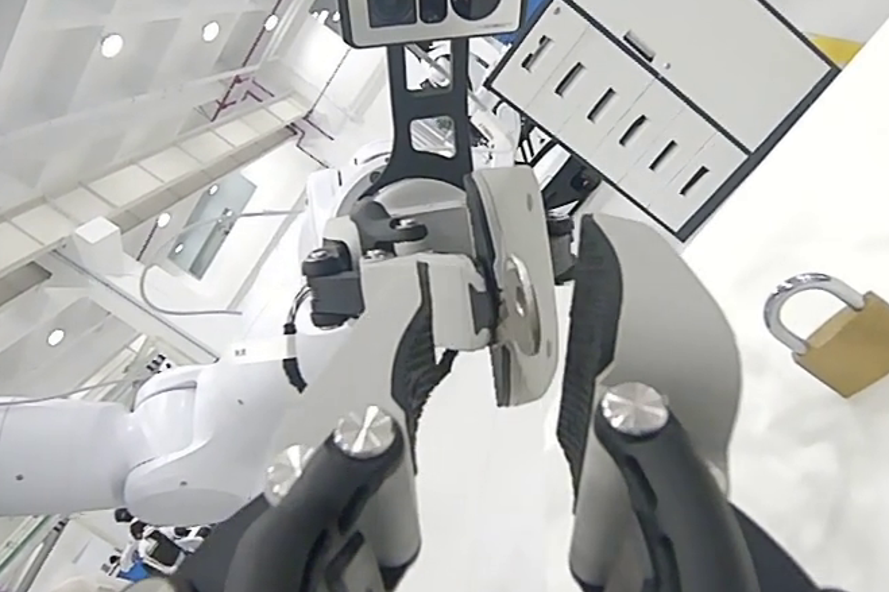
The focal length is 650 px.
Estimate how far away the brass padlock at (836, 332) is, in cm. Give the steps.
True span: about 4.3 cm
Edge pixels: (808, 371), (867, 292)
Span in the image = sqrt((867 - 808)^2 + (371 - 292)^2) = 99 px
Distance = focal length * true span / span in the image = 650 * 4.3 / 99 = 28.2 cm
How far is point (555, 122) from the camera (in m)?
2.080
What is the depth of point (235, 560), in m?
0.074
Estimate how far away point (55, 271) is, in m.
4.496
